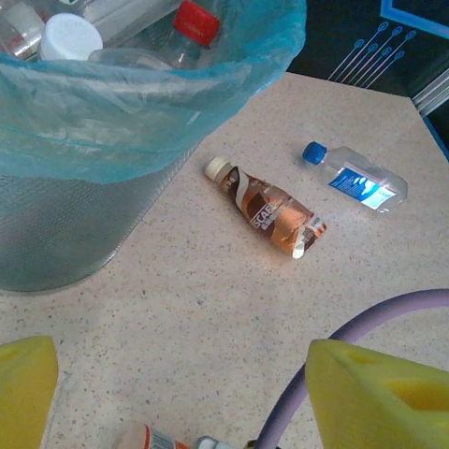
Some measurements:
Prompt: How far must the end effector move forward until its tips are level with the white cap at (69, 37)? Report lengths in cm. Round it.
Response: 15 centimetres

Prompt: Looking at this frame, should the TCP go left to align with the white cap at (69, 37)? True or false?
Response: true

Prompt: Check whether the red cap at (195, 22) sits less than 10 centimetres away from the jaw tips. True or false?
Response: false

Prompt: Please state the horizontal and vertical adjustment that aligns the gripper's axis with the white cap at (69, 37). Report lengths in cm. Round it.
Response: 6 centimetres left, 7 centimetres up

